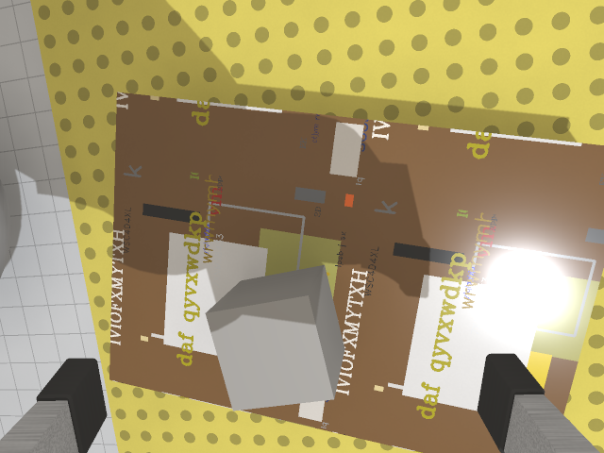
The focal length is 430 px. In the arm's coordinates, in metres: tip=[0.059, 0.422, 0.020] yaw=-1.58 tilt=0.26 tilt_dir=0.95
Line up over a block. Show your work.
Block: at (278, 340)
Where the gripper would land: (310, 342)
Error right in the image ≈ -0.010 m
Error up in the image ≈ 0.000 m
Image right, in the arm's axes = (cos(yaw), sin(yaw)) = (cos(-1.58), sin(-1.58)) = (-0.009, -1.000)
Image up, in the arm's axes = (-sin(yaw), cos(yaw)) = (1.000, -0.009)
Move = error right × image right + error up × image up = -0.010 × (-0.009, -1.000) + 0.000 × (1.000, -0.009) = (0.000, 0.010) m
Target = tip + move = (0.059, 0.422) + (0.000, 0.010) = (0.059, 0.432) m
Distance to move = √(0.000² + 0.010²) = 0.010 m
Lined up already (within 0.02 m)? 0.010 < 0.02, so yes
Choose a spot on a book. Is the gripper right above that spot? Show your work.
Book: at (389, 245)
Where the gripper would land: (310, 342)
Error right in the image ≈ 0.024 m
Error up in the image ≈ 0.024 m
Image right, in the arm's axes = (cos(yaw), sin(yaw)) = (cos(-1.58), sin(-1.58)) = (-0.009, -1.000)
Image up, in the arm's axes = (-sin(yaw), cos(yaw)) = (1.000, -0.009)
Move = error right × image right + error up × image up = 0.024 × (-0.009, -1.000) + 0.024 × (1.000, -0.009) = (0.024, -0.024) m
Target = tip + move = (0.059, 0.422) + (0.024, -0.024) = (0.083, 0.398) m
Distance to move = √(0.024² + (-0.024)²) = 0.034 m
Lined up (within 0.02 m)? 0.034 ≥ 0.02, so no
